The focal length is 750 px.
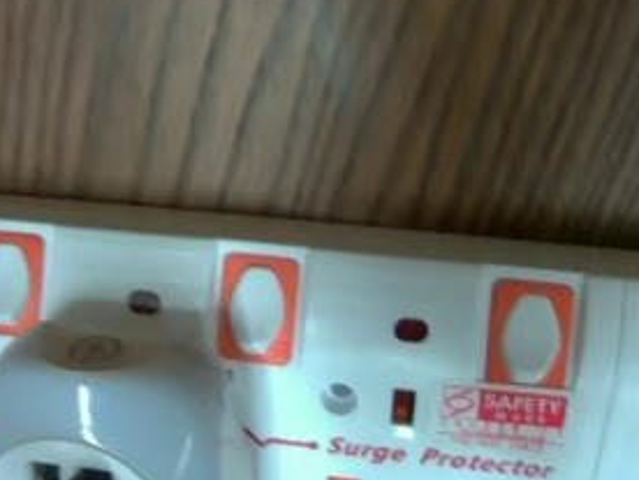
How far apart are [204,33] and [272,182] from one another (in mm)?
34

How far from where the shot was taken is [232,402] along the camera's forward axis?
147 mm

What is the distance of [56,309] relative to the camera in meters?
0.157

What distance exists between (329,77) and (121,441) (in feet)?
0.274

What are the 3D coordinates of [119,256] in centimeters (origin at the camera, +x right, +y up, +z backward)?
(-4.1, -0.3, -15.5)

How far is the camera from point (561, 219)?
0.529 ft

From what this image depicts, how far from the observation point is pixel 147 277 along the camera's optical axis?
6.06 inches

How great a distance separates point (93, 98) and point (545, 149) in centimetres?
9.9

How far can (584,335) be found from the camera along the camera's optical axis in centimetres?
14.4

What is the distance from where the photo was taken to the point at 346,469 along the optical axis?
0.159 meters

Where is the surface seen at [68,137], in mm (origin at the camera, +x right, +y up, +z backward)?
(-57, 23, -172)

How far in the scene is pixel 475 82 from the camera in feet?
0.508

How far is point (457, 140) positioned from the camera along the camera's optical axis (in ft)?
0.522

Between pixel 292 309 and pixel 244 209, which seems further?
pixel 244 209

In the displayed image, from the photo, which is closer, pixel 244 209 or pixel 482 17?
pixel 482 17

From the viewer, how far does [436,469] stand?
0.510 feet

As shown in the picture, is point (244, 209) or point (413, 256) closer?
point (413, 256)

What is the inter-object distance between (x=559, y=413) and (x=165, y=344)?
3.07 inches

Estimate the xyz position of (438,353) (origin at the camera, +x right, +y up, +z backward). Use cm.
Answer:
(2.4, -2.2, -14.7)

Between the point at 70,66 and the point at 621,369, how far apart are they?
13.2 cm

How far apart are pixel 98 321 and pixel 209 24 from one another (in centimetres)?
6.5
